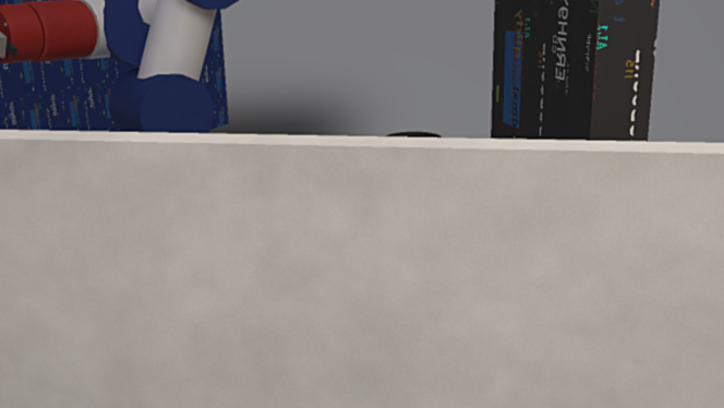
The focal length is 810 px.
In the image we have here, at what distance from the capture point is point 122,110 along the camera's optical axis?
1.080 m

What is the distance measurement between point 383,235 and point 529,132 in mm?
512

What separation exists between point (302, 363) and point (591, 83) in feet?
1.444

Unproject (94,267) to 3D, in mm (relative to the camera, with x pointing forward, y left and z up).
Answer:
(371, 123, -29)

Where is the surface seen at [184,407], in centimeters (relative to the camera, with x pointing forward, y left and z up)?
(38.3, 8.4, -9.7)

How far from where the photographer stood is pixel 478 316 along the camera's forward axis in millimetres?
343

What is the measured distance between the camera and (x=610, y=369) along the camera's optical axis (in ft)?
1.110

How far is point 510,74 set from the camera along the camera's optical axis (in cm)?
84.7

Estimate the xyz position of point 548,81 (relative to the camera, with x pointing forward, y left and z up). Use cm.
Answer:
(77.0, -17.9, 11.7)

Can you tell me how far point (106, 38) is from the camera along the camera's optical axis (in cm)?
106.7

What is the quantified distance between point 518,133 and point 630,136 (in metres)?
0.145

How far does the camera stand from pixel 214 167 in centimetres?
34.6

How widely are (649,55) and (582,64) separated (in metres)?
0.057

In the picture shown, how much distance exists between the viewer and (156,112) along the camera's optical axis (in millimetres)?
1045

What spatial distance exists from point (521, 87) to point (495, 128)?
0.079 metres

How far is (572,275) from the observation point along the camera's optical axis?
33.0 cm

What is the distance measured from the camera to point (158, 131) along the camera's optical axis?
3.452 ft
